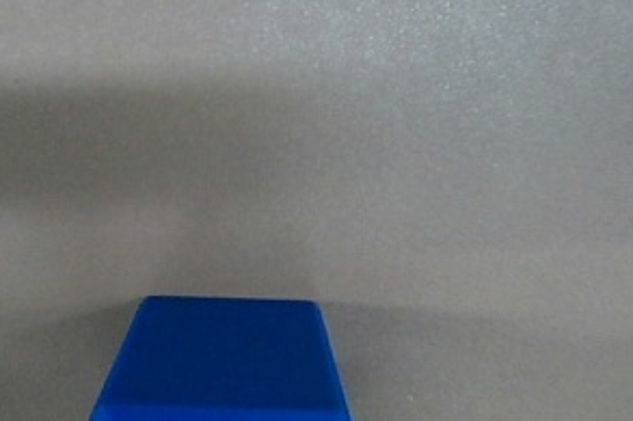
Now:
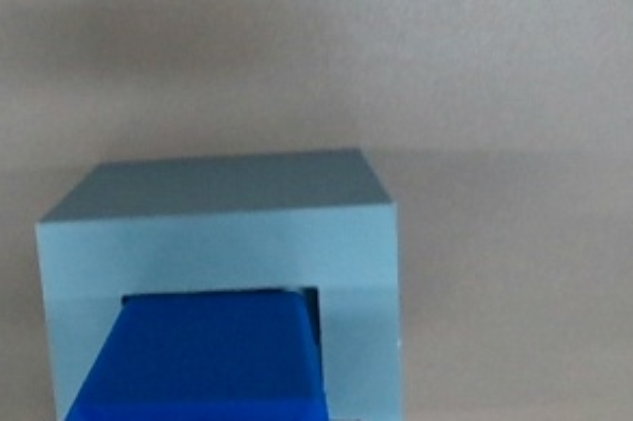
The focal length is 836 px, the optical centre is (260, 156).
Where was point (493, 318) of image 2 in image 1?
out of view
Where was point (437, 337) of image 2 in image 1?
out of view
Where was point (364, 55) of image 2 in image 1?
out of view
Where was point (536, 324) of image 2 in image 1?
out of view
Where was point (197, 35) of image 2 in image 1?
out of view
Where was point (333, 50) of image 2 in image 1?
out of view
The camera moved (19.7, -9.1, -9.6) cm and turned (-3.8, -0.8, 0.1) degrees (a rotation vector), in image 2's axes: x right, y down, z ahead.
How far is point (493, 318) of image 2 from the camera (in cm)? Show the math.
Same point in image 1: out of view, so can't triangulate
Depth: about 29.2 cm
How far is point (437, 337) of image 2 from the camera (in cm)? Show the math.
Same point in image 1: out of view, so can't triangulate
Depth: about 29.3 cm
